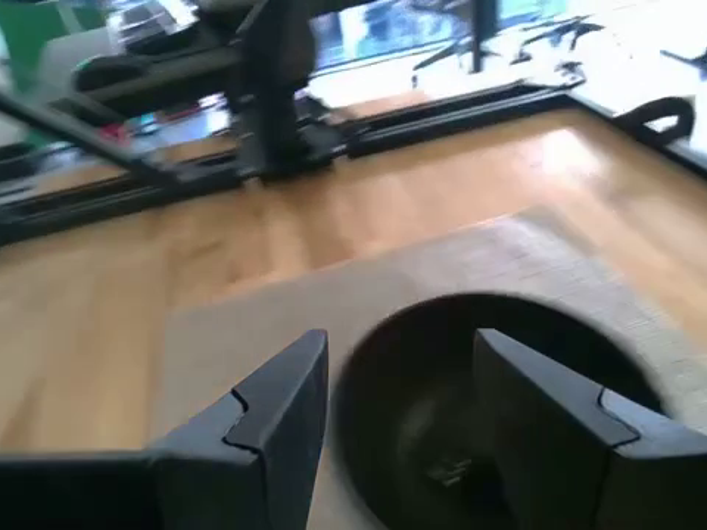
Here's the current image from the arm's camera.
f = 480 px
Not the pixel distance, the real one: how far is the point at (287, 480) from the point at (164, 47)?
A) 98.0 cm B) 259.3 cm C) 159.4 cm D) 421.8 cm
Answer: A)
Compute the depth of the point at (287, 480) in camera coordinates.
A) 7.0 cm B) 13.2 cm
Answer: A)
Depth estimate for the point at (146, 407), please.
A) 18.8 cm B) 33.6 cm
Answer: B)
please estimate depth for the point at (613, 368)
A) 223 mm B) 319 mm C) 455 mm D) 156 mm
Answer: A)
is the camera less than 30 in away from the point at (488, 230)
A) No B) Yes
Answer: B)
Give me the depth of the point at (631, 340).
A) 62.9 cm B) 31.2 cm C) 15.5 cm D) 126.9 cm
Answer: B)
